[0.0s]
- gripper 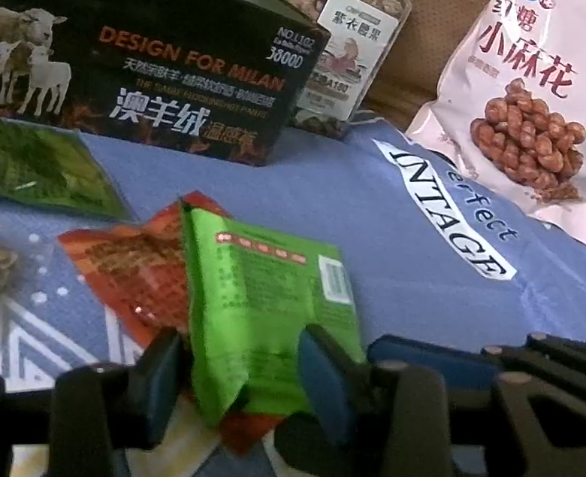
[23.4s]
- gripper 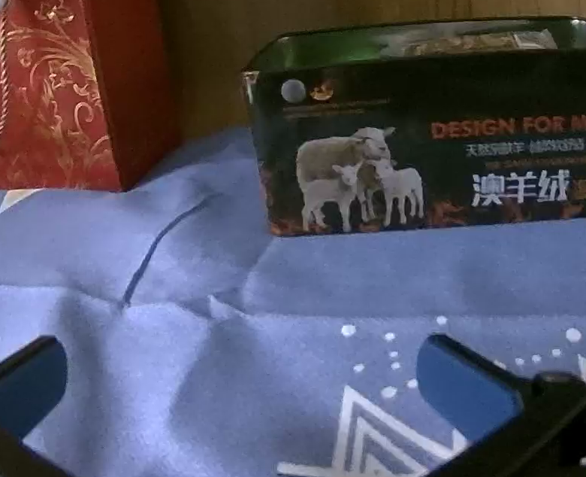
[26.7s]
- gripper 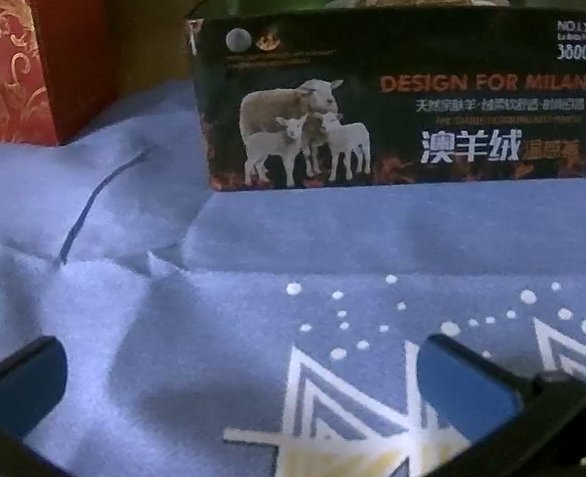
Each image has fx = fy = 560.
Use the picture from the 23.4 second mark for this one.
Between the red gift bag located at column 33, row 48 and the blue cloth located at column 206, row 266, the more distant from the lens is the red gift bag.
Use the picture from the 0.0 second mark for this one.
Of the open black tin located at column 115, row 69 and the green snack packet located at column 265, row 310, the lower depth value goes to the green snack packet.
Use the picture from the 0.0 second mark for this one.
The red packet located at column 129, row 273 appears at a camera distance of 7 inches.
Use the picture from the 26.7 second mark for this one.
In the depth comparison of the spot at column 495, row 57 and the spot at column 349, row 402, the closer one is the spot at column 349, row 402.
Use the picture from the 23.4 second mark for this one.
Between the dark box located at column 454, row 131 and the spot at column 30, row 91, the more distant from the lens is the spot at column 30, row 91.
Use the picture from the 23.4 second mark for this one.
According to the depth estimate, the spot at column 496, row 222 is 10 inches from the camera.
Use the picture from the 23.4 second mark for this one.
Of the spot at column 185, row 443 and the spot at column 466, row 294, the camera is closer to the spot at column 185, row 443.
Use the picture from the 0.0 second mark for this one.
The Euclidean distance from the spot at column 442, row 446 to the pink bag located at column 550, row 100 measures 18 inches.
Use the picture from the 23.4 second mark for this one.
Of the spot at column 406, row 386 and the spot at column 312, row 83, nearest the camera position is the spot at column 406, row 386.
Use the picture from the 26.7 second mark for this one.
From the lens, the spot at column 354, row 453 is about 6 inches away.
